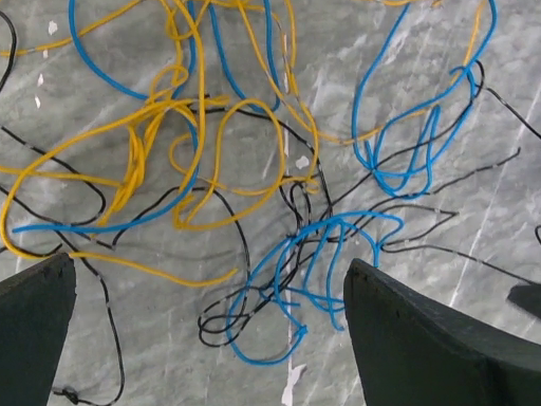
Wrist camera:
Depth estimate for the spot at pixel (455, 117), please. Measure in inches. 10.6 in.
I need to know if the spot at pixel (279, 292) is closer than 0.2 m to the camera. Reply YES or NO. NO.
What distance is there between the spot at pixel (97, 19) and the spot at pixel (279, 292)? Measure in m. 0.158 m.
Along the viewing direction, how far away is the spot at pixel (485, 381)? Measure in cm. 7.0 cm.
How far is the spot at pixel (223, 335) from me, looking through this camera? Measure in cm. 24.1 cm.
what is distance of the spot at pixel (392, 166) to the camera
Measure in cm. 26.0 cm.
